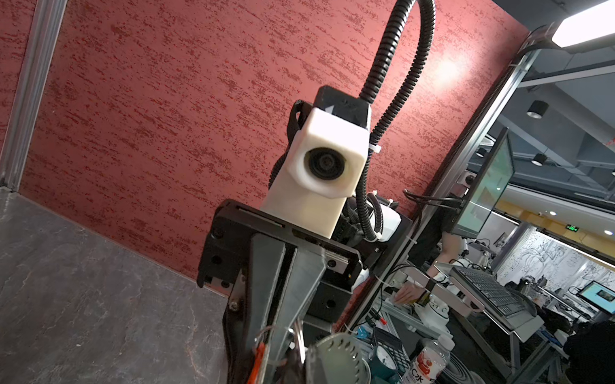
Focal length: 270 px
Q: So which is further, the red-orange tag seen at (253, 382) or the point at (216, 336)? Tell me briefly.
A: the point at (216, 336)
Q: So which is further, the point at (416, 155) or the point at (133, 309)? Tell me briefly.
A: the point at (416, 155)
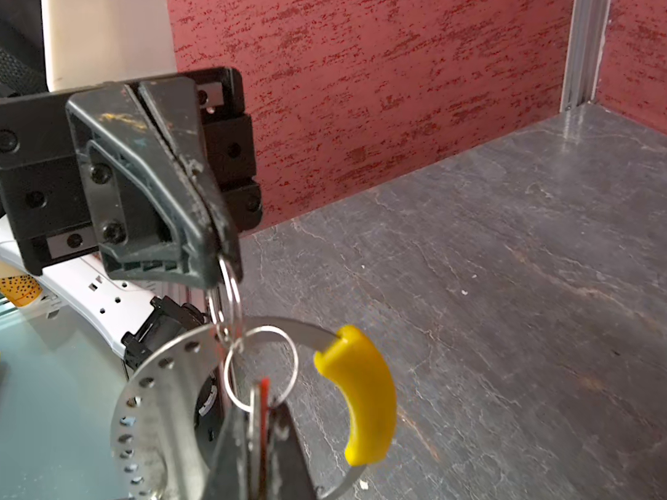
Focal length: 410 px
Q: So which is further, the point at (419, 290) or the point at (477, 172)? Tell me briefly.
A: the point at (477, 172)
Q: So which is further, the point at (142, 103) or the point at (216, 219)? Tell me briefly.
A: the point at (142, 103)
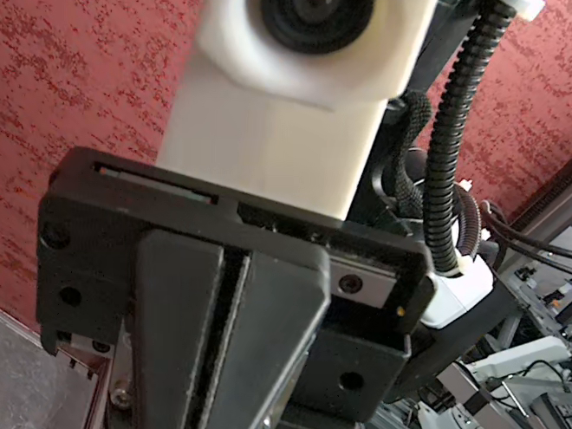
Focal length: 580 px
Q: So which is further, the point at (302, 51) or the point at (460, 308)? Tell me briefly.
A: the point at (460, 308)
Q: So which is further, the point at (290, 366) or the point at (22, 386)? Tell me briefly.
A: the point at (22, 386)
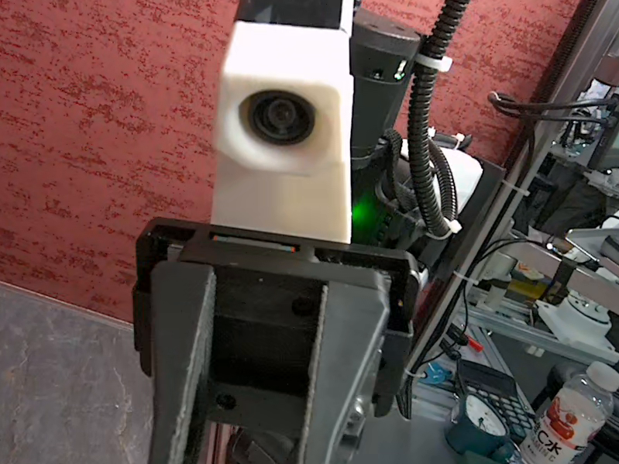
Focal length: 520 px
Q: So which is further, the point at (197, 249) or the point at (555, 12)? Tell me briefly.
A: the point at (555, 12)
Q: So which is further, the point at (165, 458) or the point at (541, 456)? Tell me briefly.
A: the point at (541, 456)
